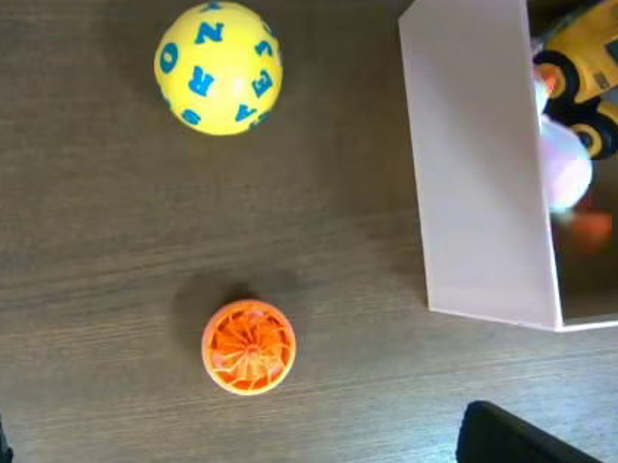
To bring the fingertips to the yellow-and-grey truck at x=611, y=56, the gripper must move 21 cm to the right, 6 cm up and 21 cm forward.
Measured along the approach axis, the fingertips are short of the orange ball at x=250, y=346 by 14 cm.
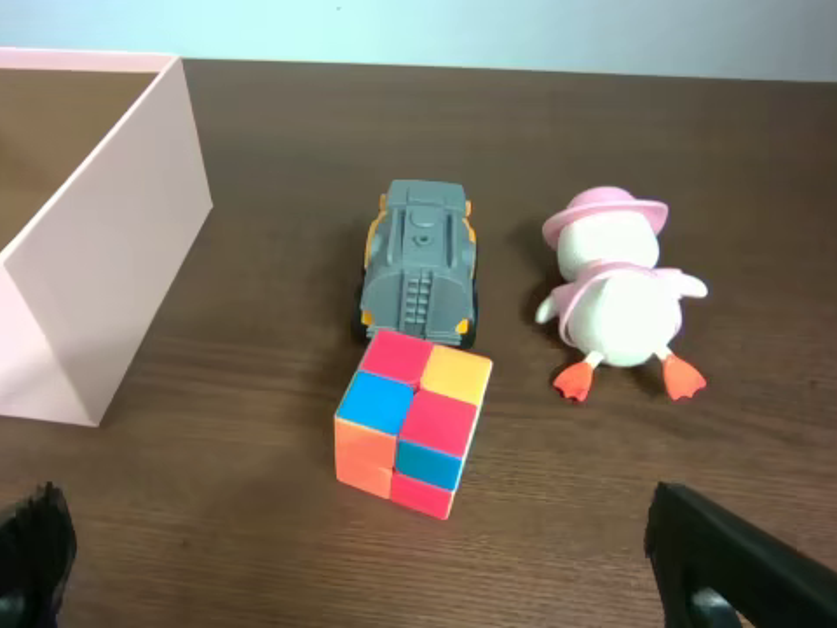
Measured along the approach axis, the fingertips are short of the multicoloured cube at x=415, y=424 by 10 cm.
